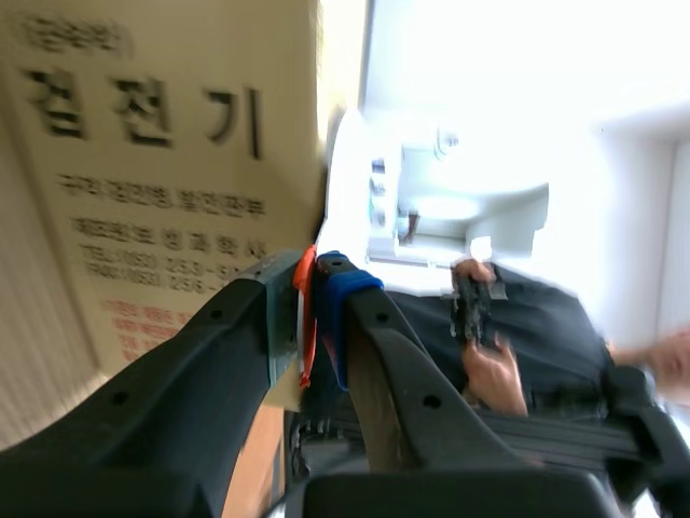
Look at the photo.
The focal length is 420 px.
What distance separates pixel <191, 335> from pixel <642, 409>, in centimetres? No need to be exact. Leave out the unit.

97

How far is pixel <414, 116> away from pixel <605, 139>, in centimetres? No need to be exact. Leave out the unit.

118

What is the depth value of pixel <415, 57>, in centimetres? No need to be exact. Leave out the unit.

207

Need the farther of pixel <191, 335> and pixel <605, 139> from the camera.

pixel <605, 139>

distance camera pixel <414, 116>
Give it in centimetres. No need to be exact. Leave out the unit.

267

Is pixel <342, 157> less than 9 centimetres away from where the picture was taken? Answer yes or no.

no

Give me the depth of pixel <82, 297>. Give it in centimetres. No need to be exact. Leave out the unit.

17

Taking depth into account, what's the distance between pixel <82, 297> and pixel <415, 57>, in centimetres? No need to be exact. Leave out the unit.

219

